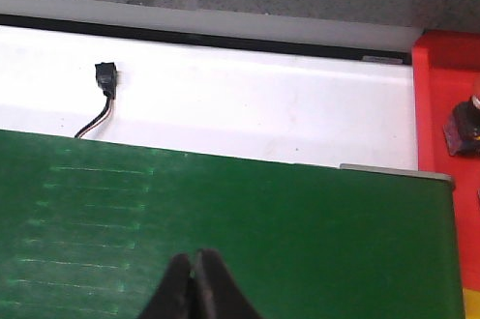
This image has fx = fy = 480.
* **hand lateral shift for the red tray @ (448, 59):** 241mm right
* **the red tray @ (448, 59) depth from viewpoint:** 464mm
